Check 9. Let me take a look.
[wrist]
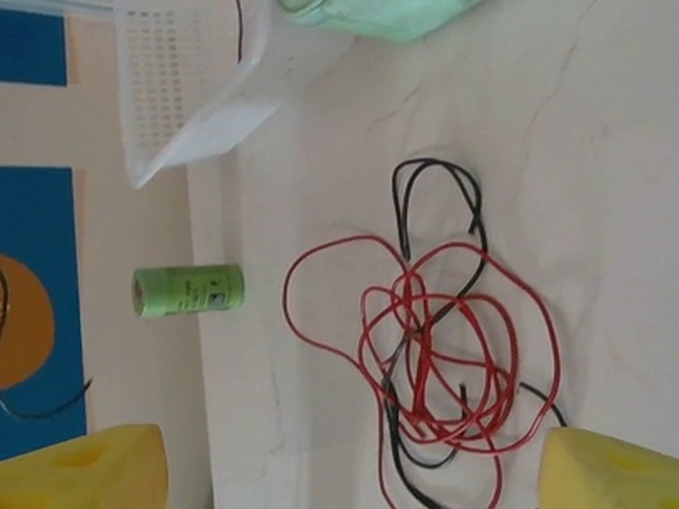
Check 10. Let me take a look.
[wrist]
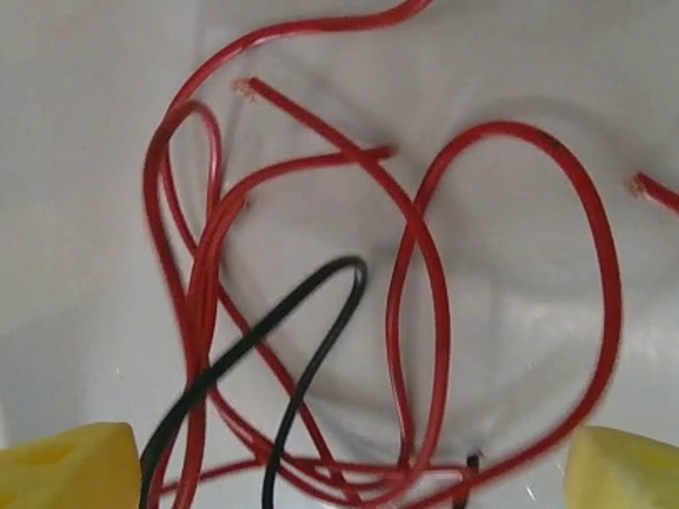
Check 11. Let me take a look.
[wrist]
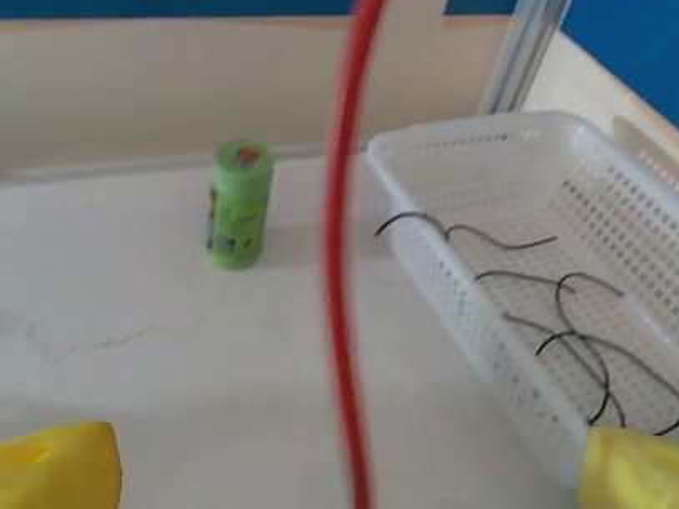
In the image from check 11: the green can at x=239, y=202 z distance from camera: 52 centimetres
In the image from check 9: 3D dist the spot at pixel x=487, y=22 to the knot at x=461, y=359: 21 centimetres
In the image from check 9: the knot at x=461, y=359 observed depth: 42 centimetres
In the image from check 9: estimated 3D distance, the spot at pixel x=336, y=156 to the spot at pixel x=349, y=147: 2 centimetres
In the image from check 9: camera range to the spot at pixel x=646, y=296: 31 centimetres
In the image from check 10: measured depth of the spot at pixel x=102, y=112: 20 centimetres
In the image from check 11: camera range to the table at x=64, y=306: 52 centimetres
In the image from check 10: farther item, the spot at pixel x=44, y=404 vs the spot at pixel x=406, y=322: the spot at pixel x=44, y=404
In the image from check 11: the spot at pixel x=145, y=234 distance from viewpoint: 59 centimetres
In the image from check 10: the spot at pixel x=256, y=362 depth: 20 centimetres
